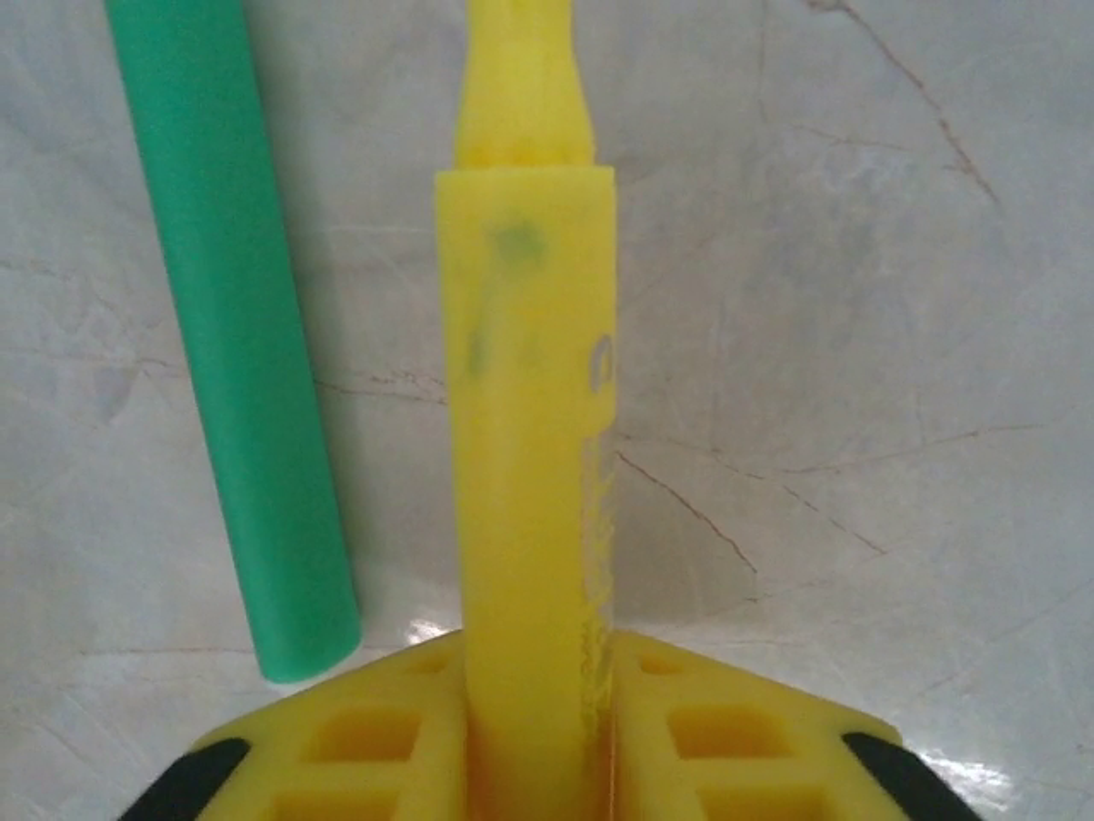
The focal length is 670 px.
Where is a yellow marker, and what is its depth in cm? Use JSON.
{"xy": [525, 204], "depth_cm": 5.5}
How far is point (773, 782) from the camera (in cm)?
5.7
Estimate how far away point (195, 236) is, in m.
0.082
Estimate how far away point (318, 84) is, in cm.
8.7
